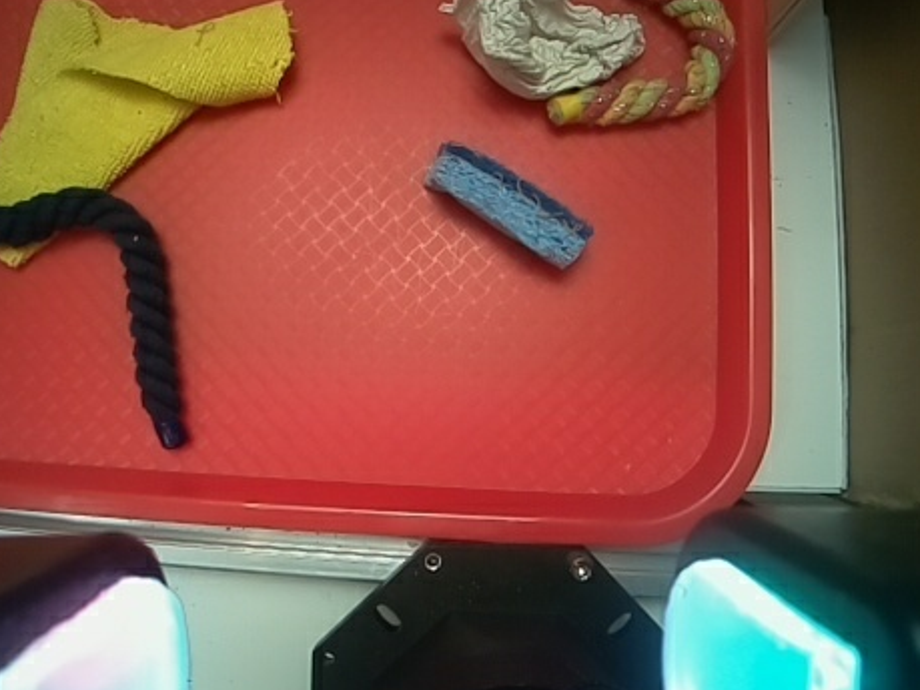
How wide is the sponge seen at (512, 205), for grasping purposes?
Answer:
roughly 2.3 centimeters
How long would the sponge seen at (512, 205) be if I held it up to a ruler?
Answer:
roughly 7.2 centimeters
